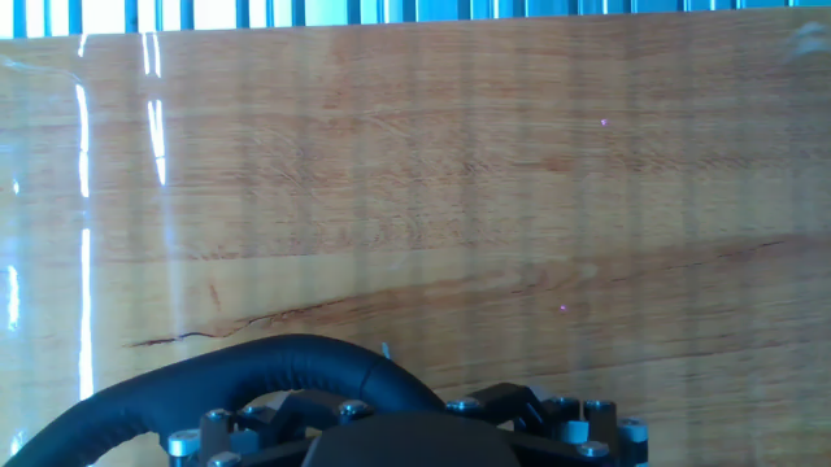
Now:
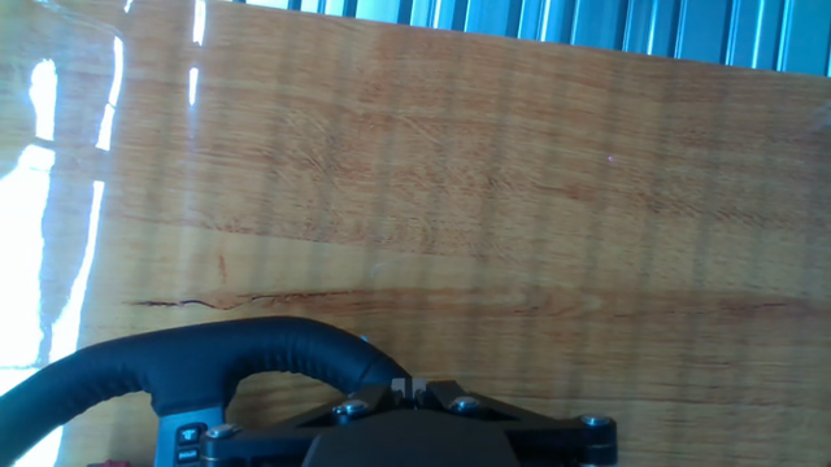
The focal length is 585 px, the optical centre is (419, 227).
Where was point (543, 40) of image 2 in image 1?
[497, 17]
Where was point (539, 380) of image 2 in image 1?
[547, 357]
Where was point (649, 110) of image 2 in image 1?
[615, 70]
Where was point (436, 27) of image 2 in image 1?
[388, 22]
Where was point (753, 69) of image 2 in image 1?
[712, 11]
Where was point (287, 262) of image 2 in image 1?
[278, 280]
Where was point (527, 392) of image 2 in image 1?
[538, 370]
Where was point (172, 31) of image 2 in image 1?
[126, 70]
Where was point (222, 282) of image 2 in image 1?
[217, 310]
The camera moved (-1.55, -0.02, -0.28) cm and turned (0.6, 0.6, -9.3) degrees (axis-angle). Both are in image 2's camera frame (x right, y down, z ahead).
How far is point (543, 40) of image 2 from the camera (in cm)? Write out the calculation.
In image 1: (497, 17)
Lens distortion: small
Corrected for the turn = (497, 17) rotated by (-0.6, -0.6, 9.3) degrees = (523, 39)
Disparity in x = 523 - 543 = -20 px
Pixels from centre = 523 - 419 = 104 px
Depth = (focal length * move right - pixels from centre * move ahead) / disparity = (585 * (-1.55) - 104 * (-0.28)) / (-20) = (-906.75 - (-29.12)) / (-20) = -877.63 / (-20) = 43.9 cm
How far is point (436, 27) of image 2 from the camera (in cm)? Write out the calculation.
In image 1: (388, 22)
Lens distortion: small
Corrected for the turn = (388, 22) rotated by (-0.6, -0.6, 9.3) degrees = (415, 26)
Disparity in x = 415 - 436 = -21 px
Pixels from centre = 415 - 419 = -4 px
Depth = (focal length * move right - pixels from centre * move ahead) / disparity = (585 * (-1.55) - (-4) * (-0.28)) / (-21) = (-906.75 - 1.12) / (-21) = -907.87 / (-21) = 43.2 cm
